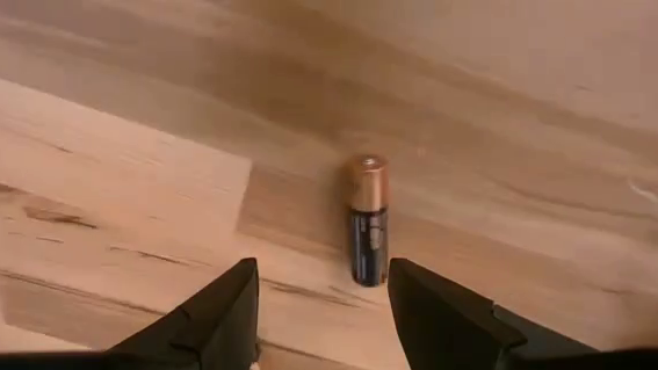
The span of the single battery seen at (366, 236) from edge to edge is 0.013 m.
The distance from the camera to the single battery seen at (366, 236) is 0.138 m.
